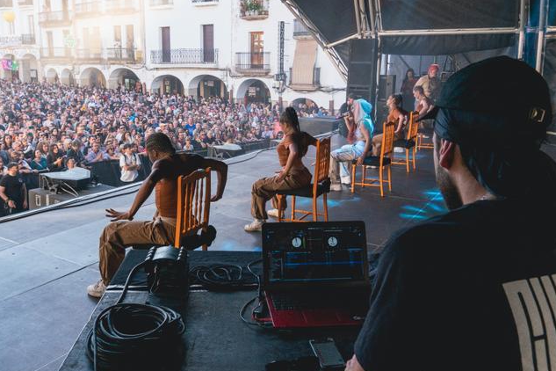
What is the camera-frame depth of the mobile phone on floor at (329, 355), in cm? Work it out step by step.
Opposite edges: (309, 340), (344, 365)
Real span across the line of sight: about 12.8 cm
Span in pixels = sqrt((344 - 309)^2 + (365 - 340)^2) = 43 px
Focal length: about 460 px
Depth = focal length * real span / span in pixels = 460 * 12.8 / 43 = 136.9 cm
